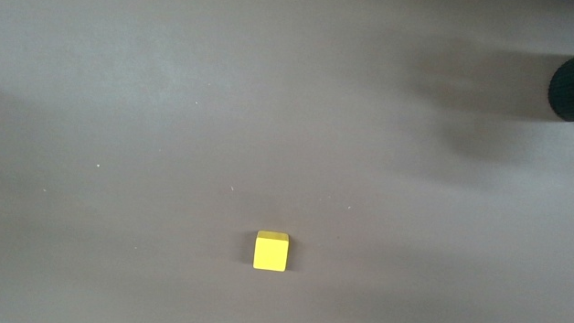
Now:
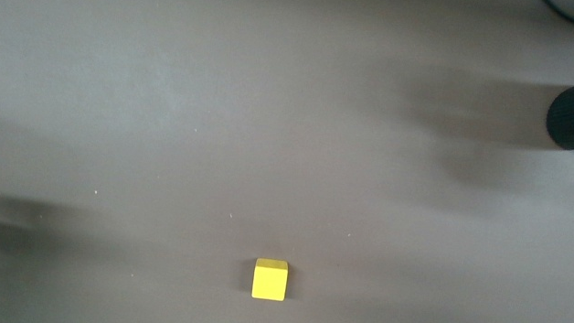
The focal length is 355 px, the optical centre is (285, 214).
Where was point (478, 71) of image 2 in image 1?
[480, 42]
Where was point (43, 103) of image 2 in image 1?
[43, 76]
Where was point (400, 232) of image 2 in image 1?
[400, 205]
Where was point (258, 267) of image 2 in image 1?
[259, 239]
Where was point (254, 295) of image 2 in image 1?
[255, 266]
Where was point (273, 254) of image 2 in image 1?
[275, 226]
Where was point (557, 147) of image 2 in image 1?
[558, 119]
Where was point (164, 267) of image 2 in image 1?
[167, 240]
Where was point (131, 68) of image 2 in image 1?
[130, 40]
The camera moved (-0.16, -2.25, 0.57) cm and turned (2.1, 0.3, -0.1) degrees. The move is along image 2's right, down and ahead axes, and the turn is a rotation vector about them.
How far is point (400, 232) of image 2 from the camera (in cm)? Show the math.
In image 1: (400, 205)
Lens distortion: small
Without the rotation = (400, 205) rotated by (-2.1, -0.3, 0.1) degrees = (398, 218)
Disparity in y = 218 - 232 = -14 px
Pixels from centre = 218 - 214 = 4 px
Depth = (focal length * move down - pixels from centre * move ahead) / disparity = (355 * (-2.25) - 4 * 0.57) / (-14) = (-798.75 - 2.28) / (-14) = -801.03 / (-14) = 57.2 cm
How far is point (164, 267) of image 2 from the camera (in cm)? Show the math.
In image 1: (167, 240)
Lens distortion: small
Without the rotation = (167, 240) rotated by (-2.1, -0.3, 0.1) degrees = (164, 253)
Disparity in y = 253 - 267 = -14 px
Pixels from centre = 253 - 214 = 39 px
Depth = (focal length * move down - pixels from centre * move ahead) / disparity = (355 * (-2.25) - 39 * 0.57) / (-14) = (-798.75 - 22.23) / (-14) = -820.98 / (-14) = 58.6 cm
